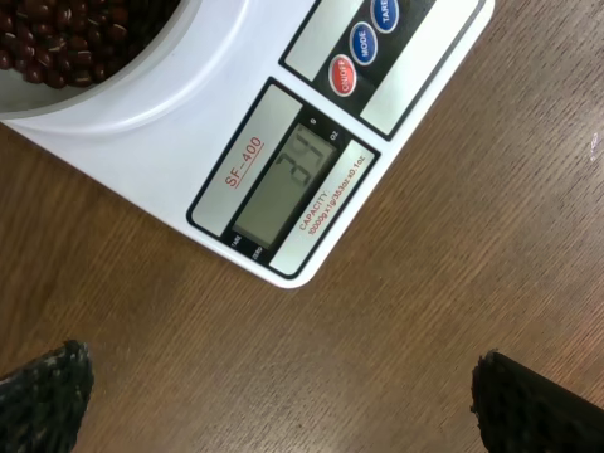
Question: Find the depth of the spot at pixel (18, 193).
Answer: 18.8 cm or so.

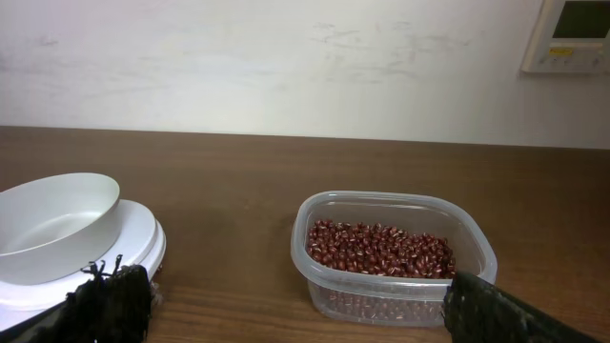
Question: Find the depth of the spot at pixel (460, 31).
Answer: 50.7 cm or so.

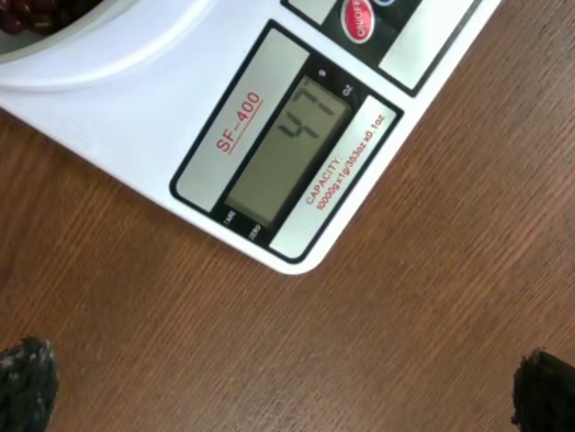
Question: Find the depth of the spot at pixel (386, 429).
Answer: 21.8 cm or so.

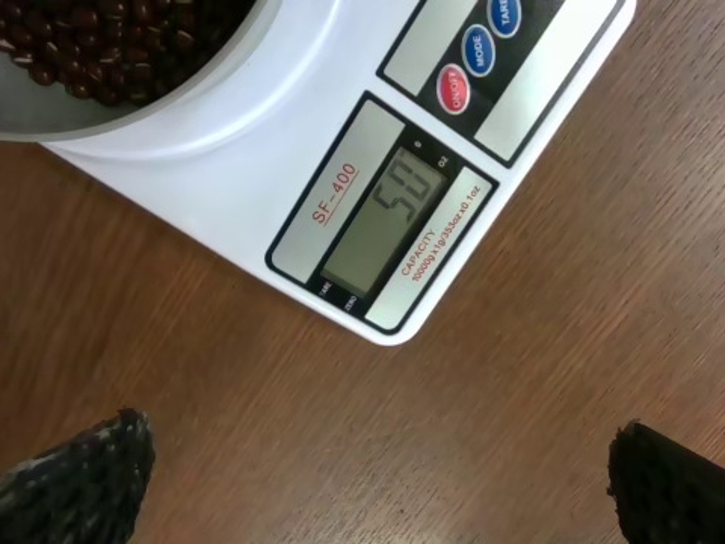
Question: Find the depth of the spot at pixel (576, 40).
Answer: 15.8 cm or so.

